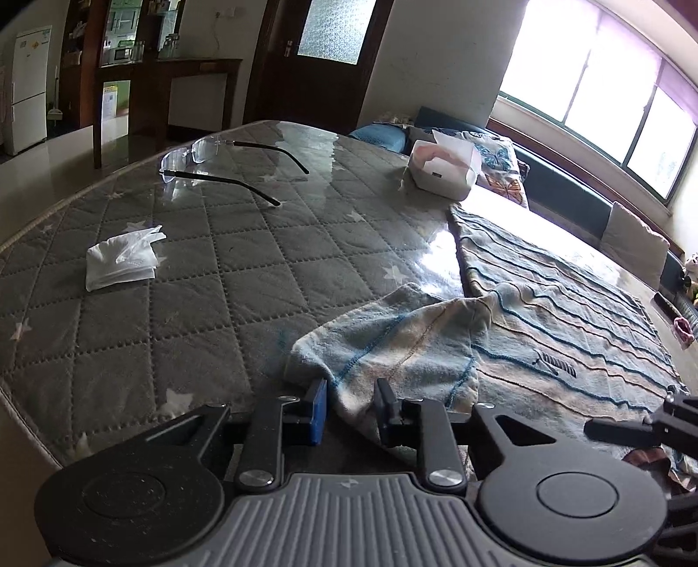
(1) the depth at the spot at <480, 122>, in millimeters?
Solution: 1670 millimeters
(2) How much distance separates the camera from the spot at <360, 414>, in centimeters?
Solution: 15.3 centimeters
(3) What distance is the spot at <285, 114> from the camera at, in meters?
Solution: 2.094 meters
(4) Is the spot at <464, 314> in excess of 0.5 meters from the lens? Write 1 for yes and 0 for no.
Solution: 0
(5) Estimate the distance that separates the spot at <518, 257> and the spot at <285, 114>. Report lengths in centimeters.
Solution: 230.7 centimeters
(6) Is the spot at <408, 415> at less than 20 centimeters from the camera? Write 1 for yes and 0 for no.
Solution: 1
